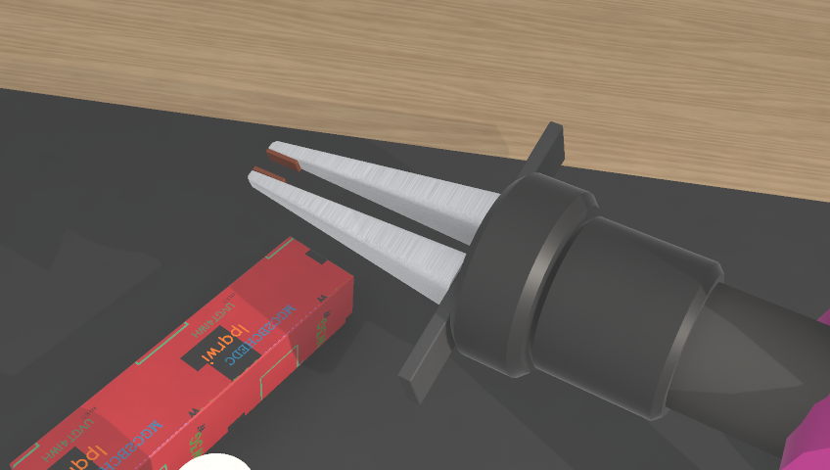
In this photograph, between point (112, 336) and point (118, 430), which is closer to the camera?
point (118, 430)

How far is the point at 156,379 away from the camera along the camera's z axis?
0.53m

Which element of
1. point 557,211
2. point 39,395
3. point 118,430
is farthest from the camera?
point 39,395

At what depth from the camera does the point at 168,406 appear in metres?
0.52

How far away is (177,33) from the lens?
2.06m

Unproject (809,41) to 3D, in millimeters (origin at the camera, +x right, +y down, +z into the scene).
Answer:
(842, -412, 2198)

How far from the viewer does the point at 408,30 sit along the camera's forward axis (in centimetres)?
212.2

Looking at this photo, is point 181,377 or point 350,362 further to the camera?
point 350,362

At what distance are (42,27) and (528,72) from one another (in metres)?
0.97

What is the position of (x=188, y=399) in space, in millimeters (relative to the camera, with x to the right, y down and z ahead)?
(-114, 83, 519)

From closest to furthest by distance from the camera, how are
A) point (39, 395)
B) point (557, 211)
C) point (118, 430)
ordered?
point (557, 211) → point (118, 430) → point (39, 395)

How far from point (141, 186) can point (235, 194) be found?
6.2cm

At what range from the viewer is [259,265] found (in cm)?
58.5

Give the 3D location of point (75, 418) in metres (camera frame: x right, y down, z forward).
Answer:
(-0.167, 0.090, 0.507)

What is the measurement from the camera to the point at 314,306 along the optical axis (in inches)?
22.30

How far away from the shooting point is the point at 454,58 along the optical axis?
2068mm

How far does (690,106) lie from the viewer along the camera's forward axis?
201.3cm

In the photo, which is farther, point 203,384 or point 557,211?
point 203,384

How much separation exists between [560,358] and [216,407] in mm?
226

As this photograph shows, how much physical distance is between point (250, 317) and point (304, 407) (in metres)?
0.06

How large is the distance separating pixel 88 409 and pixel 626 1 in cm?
194.9

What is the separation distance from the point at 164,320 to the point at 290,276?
8.2cm

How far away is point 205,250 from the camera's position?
640 millimetres
